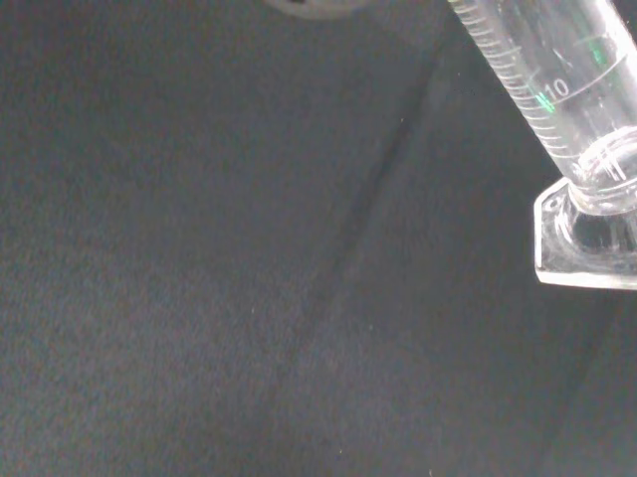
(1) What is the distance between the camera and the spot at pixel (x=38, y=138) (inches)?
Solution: 9.7in
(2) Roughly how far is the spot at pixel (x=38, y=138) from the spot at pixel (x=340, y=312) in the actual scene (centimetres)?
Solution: 16.9cm
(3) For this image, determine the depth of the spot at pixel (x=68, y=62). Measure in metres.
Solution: 0.246m
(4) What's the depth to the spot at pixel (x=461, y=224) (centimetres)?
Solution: 35.2cm
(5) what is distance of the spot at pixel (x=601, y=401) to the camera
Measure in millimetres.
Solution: 442mm
